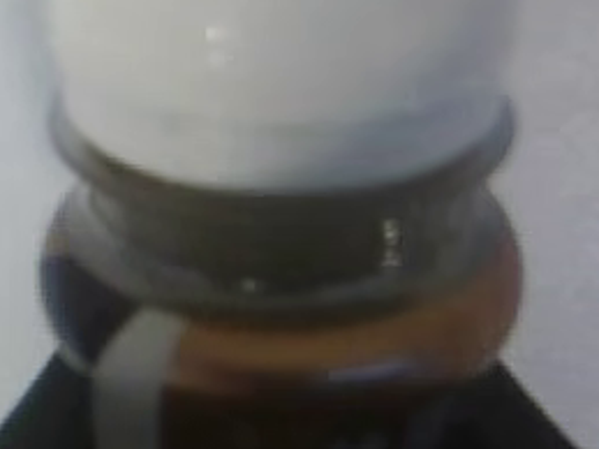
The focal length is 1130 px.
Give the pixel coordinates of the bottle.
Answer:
(278, 292)

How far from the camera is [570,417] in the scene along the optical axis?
0.421ft

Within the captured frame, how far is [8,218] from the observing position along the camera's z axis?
0.116 metres

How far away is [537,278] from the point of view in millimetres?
118

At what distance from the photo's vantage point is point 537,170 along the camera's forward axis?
0.111 meters

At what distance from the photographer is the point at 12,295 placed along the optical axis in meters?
0.121

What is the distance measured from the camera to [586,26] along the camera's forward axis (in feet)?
0.338

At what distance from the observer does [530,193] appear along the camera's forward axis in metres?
0.113
